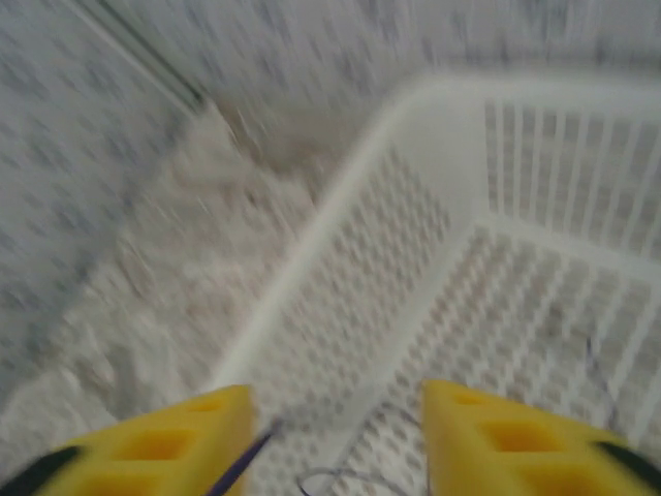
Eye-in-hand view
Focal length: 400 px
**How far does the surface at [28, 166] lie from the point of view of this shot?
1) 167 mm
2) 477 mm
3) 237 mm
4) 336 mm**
2

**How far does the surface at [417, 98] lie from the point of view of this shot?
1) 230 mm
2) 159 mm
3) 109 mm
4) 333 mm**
1

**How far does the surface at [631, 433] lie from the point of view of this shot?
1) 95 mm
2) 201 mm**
2

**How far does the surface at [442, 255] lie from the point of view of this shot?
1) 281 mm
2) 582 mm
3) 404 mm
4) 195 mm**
1

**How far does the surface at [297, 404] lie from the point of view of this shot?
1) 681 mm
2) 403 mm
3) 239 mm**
3

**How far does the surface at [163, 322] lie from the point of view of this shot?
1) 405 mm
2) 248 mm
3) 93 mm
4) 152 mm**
1

